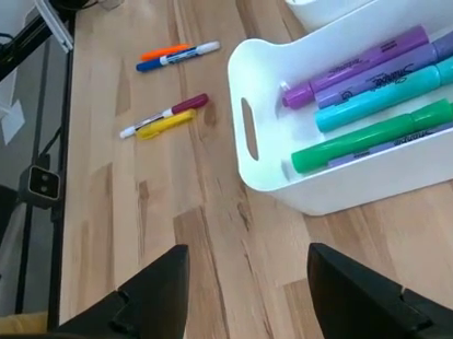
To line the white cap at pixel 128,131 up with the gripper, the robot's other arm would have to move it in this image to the right.
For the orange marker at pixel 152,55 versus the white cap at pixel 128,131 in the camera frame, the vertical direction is up.
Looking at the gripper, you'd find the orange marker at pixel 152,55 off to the left in this shot.
